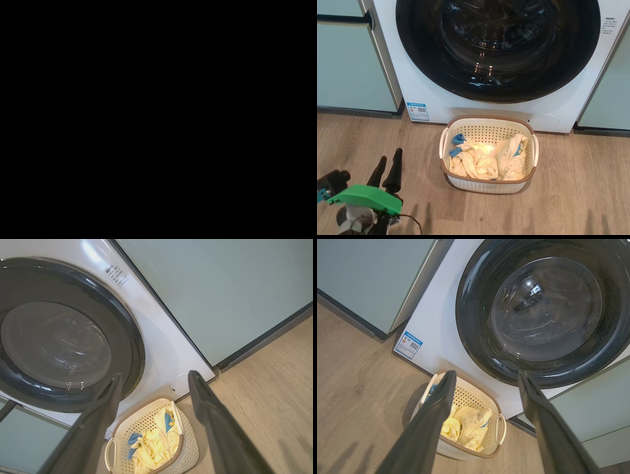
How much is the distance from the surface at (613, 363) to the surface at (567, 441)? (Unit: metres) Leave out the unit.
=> 0.577
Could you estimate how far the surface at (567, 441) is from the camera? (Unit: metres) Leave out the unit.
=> 0.060
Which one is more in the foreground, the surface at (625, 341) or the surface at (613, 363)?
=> surface at (625, 341)
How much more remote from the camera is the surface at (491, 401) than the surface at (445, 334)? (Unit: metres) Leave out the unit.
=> 0.084
